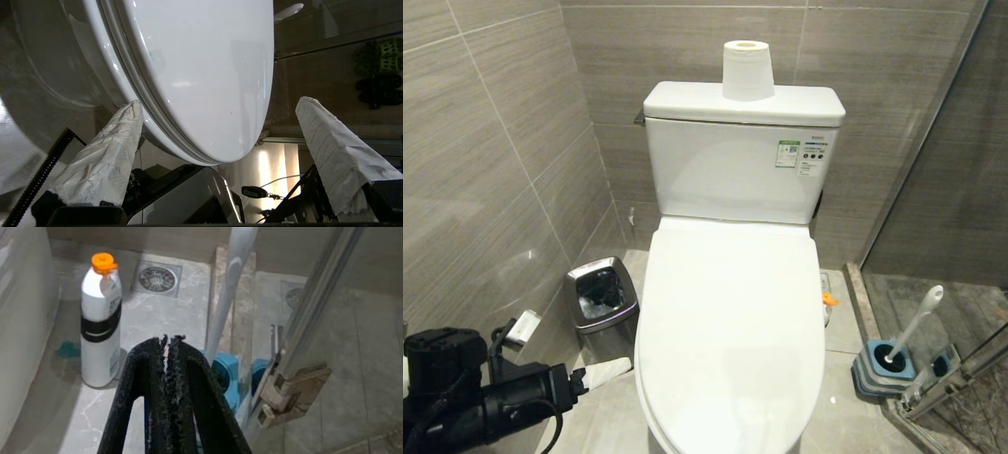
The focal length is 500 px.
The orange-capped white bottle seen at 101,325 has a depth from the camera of 731 mm.
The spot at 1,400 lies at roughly 685 mm from the camera.
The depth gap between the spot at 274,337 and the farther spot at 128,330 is 386 mm.
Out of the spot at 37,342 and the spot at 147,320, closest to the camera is the spot at 37,342.
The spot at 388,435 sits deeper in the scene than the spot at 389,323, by 325 mm.
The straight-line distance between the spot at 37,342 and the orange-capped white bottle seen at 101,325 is 118 mm.
